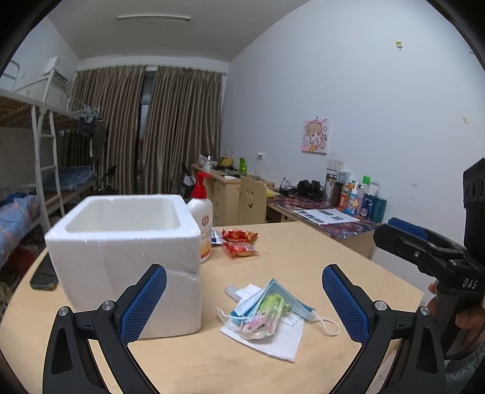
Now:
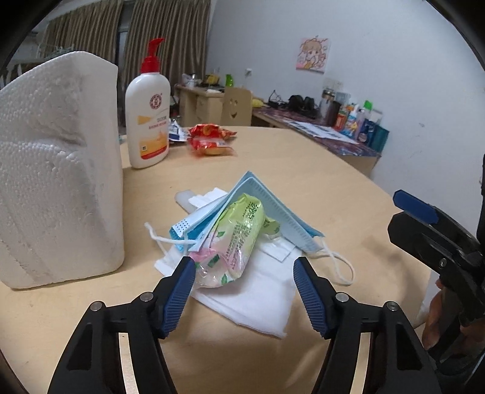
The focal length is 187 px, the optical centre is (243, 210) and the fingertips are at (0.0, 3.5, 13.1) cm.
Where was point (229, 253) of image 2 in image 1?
[267, 322]
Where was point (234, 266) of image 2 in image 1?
[271, 328]
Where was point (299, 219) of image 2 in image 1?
[301, 303]
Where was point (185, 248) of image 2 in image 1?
[241, 321]
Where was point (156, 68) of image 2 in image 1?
[204, 194]
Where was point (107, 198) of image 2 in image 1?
[200, 296]
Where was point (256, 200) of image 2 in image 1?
[280, 296]
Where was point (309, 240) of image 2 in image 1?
[308, 313]
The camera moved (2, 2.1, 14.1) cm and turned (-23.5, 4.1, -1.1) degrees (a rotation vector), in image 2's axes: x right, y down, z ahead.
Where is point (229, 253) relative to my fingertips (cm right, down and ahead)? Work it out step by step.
Match in image 1: (267, 322)
Lens distortion: too large to triangulate
Estimated depth ≈ 11.8 cm
Right of the camera = (x - centre x) · depth / focal length = (229 - 243) · 11.8 / 187 = -0.9 cm
Down from the camera = (y - centre y) · depth / focal length = (253 - 210) · 11.8 / 187 = 2.7 cm
Offset = (right, down, depth) - fingertips = (-0.9, 2.7, 11.8) - (0.0, 3.5, 13.1) = (-0.9, -0.8, -1.3) cm
Between the fingers? maybe
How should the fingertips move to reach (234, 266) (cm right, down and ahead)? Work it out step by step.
Match in image 1: (271, 328)
Lens distortion: too large to triangulate
Estimated depth ≈ 11.6 cm
Right of the camera = (x - centre x) · depth / focal length = (234 - 243) · 11.6 / 187 = -0.6 cm
Down from the camera = (y - centre y) · depth / focal length = (266 - 210) · 11.6 / 187 = 3.5 cm
Offset = (right, down, depth) - fingertips = (-0.6, 3.5, 11.6) - (0.0, 3.5, 13.1) = (-0.6, 0.0, -1.5) cm
Between the fingers? yes
